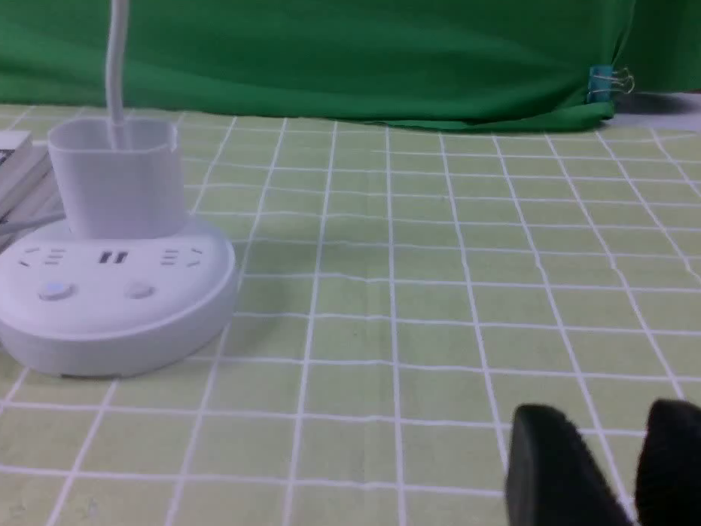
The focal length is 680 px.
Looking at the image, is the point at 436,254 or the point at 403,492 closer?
the point at 403,492

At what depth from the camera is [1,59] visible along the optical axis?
0.675 m

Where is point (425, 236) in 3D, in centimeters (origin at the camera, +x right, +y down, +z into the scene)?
(5.3, -1.9, 47.8)

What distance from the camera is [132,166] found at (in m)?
0.378

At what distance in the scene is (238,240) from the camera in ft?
1.506

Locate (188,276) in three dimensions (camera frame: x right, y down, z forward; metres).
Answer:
(-0.088, 0.007, 0.370)

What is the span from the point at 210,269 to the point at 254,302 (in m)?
0.039

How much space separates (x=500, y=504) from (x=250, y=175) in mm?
334

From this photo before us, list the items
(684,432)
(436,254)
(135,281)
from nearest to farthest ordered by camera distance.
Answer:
(684,432), (135,281), (436,254)

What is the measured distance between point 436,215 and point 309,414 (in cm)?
21.9

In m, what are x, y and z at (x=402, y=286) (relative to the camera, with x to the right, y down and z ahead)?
(0.032, 0.015, 0.425)

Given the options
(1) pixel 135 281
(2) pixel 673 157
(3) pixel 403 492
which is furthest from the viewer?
(2) pixel 673 157

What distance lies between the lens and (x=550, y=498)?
3.47 inches

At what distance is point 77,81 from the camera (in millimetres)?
683

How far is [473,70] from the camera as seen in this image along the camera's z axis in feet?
2.181

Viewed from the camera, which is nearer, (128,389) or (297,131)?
(128,389)

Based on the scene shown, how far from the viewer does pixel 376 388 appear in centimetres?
34.8

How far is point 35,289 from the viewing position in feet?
1.158

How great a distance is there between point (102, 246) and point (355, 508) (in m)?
0.209

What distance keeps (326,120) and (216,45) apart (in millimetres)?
129

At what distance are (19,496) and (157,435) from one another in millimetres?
60

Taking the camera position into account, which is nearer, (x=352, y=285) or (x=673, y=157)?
(x=352, y=285)

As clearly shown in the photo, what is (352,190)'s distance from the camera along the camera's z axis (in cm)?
52.8
